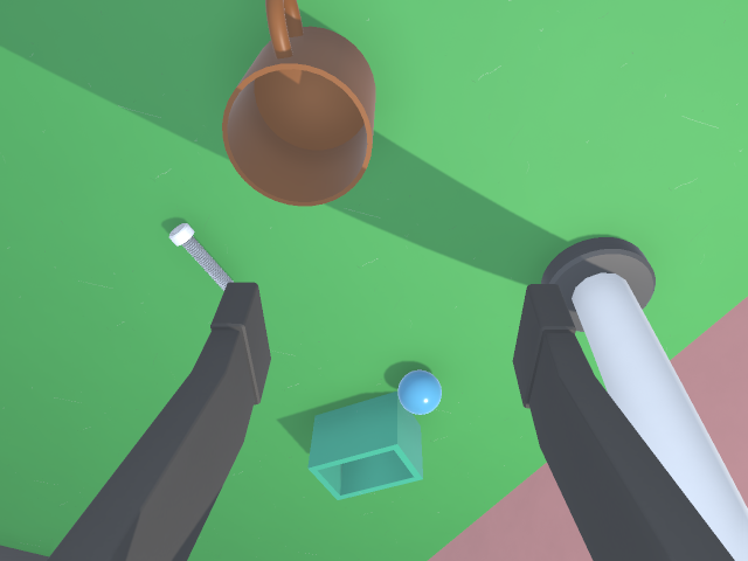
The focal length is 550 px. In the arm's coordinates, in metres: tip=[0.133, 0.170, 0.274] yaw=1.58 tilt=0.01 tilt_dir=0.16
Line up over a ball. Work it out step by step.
Ball: at (420, 392)
Going straight down, the gripper lands at: (392, 36)
Error right in the image ≈ 0.028 m
Error up in the image ≈ -0.306 m
Image right, in the arm's axes = (cos(yaw), sin(yaw)) = (cos(1.58), sin(1.58)) = (-0.009, 1.000)
Image up, in the arm's axes = (-sin(yaw), cos(yaw)) = (-1.000, -0.009)
Move = error right · image right + error up · image up = 0.028 · (-0.009, 1.000) + (-0.306) · (-1.000, -0.009) = (0.306, 0.031) m
Target = tip + move = (0.133, 0.170) + (0.306, 0.031) = (0.439, 0.201) m
Distance to move = √(0.306² + 0.031²) = 0.308 m
Lined up before moving (within 0.02 m)? 0.308 ≥ 0.02, so no
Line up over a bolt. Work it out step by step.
Bolt: at (199, 254)
Going straight down, the gripper lands at: (392, 36)
Error right in the image ≈ -0.159 m
Error up in the image ≈ -0.166 m
Image right, in the arm's axes = (cos(yaw), sin(yaw)) = (cos(1.58), sin(1.58)) = (-0.009, 1.000)
Image up, in the arm's axes = (-sin(yaw), cos(yaw)) = (-1.000, -0.009)
Move = error right · image right + error up · image up = -0.159 · (-0.009, 1.000) + (-0.166) · (-1.000, -0.009) = (0.167, -0.158) m
Target = tip + move = (0.133, 0.170) + (0.167, -0.158) = (0.300, 0.012) m
Distance to move = √(0.167² + (-0.158)²) = 0.230 m
Lined up before moving (within 0.02 m)? 0.230 ≥ 0.02, so no
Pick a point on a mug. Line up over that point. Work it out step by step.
Mug: at (302, 113)
Going straight down, the gripper lands at: (392, 36)
Error right in the image ≈ -0.063 m
Error up in the image ≈ -0.050 m
Image right, in the arm's axes = (cos(yaw), sin(yaw)) = (cos(1.58), sin(1.58)) = (-0.009, 1.000)
Image up, in the arm's axes = (-sin(yaw), cos(yaw)) = (-1.000, -0.009)
Move = error right · image right + error up · image up = -0.063 · (-0.009, 1.000) + (-0.050) · (-1.000, -0.009) = (0.051, -0.063) m
Target = tip + move = (0.133, 0.170) + (0.051, -0.063) = (0.184, 0.107) m
Distance to move = √(0.051² + (-0.063)²) = 0.081 m
Lined up before moving (within 0.02 m)? 0.081 ≥ 0.02, so no
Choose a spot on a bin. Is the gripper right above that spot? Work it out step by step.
Bin: at (364, 440)
Going straight down, the gripper lands at: (392, 36)
Error right in the image ≈ -0.025 m
Error up in the image ≈ -0.361 m
Image right, in the arm's axes = (cos(yaw), sin(yaw)) = (cos(1.58), sin(1.58)) = (-0.009, 1.000)
Image up, in the arm's axes = (-sin(yaw), cos(yaw)) = (-1.000, -0.009)
Move = error right · image right + error up · image up = -0.025 · (-0.009, 1.000) + (-0.361) · (-1.000, -0.009) = (0.361, -0.022) m
Target = tip + move = (0.133, 0.170) + (0.361, -0.022) = (0.494, 0.148) m
Distance to move = √(0.361² + (-0.022)²) = 0.362 m
Lined up (within 0.02 m)? 0.362 ≥ 0.02, so no
